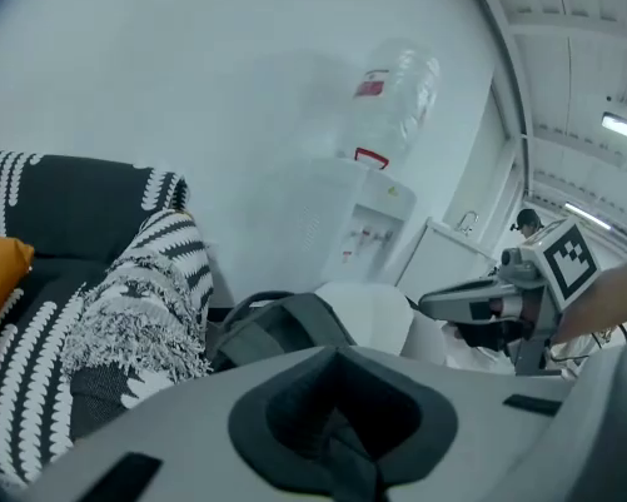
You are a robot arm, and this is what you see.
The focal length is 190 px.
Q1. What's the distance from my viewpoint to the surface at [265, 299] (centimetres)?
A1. About 34 centimetres.

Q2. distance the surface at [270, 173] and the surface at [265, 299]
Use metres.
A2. About 0.48 metres.

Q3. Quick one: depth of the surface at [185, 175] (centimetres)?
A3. About 52 centimetres.

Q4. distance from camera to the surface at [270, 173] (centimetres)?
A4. About 64 centimetres.

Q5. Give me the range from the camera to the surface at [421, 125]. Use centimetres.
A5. About 49 centimetres.

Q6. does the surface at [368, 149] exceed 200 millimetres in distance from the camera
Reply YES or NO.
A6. YES.

